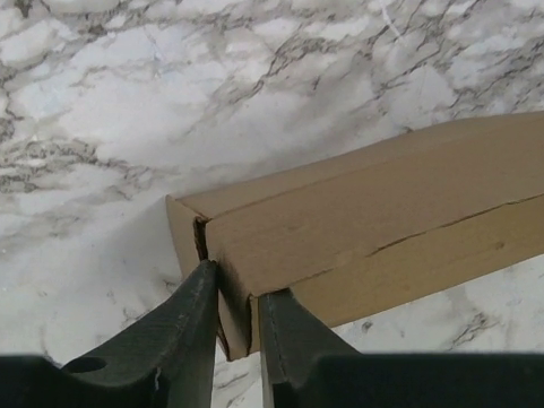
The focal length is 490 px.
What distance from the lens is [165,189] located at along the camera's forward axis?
0.243 meters

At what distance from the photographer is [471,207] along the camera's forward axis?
0.154 metres

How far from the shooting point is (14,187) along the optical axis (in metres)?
0.222

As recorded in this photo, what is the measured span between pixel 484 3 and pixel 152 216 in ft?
0.747

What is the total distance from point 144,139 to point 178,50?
4.7cm

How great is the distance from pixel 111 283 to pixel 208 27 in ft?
0.444

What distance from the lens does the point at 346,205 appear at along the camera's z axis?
0.160 m

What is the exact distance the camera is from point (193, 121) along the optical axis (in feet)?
0.803

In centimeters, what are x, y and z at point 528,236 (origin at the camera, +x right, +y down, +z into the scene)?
(10.3, 1.3, 19.7)

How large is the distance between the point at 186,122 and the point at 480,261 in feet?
0.487

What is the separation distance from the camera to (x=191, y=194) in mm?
246

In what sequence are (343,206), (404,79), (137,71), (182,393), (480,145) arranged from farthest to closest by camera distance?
(404,79), (137,71), (480,145), (343,206), (182,393)

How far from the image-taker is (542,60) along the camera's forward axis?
12.07 inches

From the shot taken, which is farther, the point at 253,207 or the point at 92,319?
the point at 92,319

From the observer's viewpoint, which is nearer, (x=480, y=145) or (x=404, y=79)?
(x=480, y=145)

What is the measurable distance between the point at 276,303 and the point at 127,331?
0.108 feet

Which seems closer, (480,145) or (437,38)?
(480,145)

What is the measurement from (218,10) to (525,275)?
24.8 centimetres

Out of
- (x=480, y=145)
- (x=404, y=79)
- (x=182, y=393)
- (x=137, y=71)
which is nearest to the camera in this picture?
(x=182, y=393)

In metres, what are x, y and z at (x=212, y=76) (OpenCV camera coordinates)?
(-0.030, -0.064, 0.246)

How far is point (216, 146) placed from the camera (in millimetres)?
249

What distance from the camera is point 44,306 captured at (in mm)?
230

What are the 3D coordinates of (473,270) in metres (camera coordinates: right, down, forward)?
(0.079, 0.026, 0.193)
